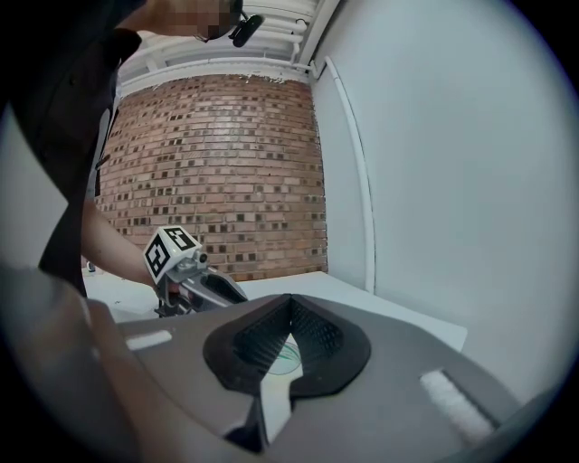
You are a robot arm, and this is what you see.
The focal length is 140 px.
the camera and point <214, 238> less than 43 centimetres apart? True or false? false
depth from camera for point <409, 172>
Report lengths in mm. about 362 millimetres
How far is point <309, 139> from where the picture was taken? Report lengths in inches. about 37.0 inches
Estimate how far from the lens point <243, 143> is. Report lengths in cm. about 80.8 centimetres
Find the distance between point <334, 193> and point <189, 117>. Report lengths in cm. about 120.0 centimetres
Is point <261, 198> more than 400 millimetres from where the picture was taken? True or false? true
